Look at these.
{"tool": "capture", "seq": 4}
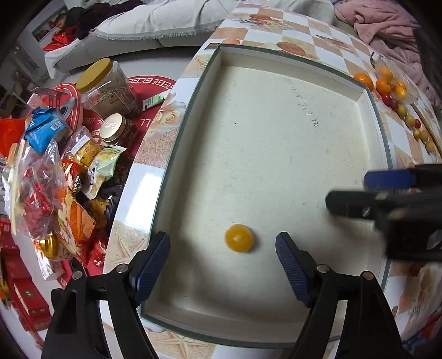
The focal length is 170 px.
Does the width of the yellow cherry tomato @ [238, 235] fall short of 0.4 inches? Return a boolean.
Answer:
False
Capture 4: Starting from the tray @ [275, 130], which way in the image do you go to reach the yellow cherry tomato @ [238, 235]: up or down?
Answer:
Down.
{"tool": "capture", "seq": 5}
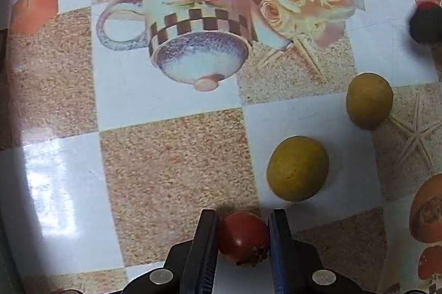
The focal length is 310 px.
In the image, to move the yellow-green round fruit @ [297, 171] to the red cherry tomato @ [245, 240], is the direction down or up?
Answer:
Down.
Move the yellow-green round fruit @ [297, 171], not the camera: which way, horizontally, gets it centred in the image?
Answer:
Left.
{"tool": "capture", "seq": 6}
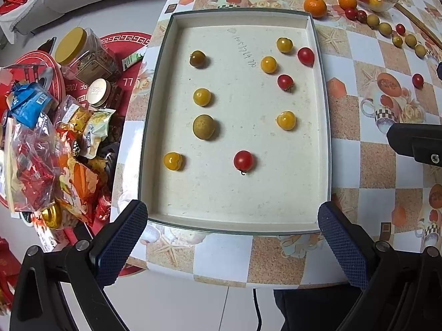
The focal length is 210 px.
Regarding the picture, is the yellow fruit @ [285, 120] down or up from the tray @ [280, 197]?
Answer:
Up.
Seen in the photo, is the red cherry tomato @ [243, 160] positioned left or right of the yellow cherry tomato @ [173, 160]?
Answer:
Right.
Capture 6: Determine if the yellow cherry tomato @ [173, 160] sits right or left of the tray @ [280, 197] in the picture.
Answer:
Left.
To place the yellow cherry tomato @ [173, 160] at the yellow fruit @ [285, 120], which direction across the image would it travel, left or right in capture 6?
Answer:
Right.
